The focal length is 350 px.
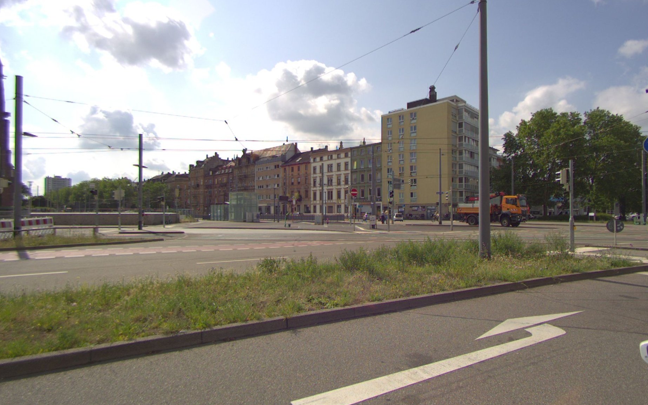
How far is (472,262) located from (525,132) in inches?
2633

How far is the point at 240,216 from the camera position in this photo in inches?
1963

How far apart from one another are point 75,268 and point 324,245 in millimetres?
8509

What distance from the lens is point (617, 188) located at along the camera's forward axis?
60.1m

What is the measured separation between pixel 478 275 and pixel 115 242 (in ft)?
46.3

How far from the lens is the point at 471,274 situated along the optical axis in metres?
7.02

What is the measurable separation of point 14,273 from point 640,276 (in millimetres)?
14080

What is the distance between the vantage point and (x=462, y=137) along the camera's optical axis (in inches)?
2884

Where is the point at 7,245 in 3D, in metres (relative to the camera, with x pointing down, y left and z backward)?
(1.46, 11.19, -12.14)

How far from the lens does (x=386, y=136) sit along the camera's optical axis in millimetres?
78208

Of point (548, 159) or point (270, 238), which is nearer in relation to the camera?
point (270, 238)

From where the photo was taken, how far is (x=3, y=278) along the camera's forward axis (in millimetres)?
7206

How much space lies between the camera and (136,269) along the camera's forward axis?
8.48 metres

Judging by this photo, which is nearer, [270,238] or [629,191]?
[270,238]

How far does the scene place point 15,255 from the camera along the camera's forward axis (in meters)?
10.4

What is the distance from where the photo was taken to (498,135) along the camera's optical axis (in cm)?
7011

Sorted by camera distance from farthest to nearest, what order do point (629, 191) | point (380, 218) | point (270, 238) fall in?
point (629, 191), point (380, 218), point (270, 238)

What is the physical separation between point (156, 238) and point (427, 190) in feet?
200

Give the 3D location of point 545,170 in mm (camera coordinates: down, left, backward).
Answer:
(-6436, -46852, -73232)

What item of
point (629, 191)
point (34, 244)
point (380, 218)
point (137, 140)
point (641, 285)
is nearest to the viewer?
point (641, 285)

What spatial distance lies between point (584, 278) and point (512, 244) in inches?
142

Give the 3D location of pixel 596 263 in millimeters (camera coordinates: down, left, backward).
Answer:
(1418, -6607, -8387)

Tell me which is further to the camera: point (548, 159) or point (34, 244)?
point (548, 159)
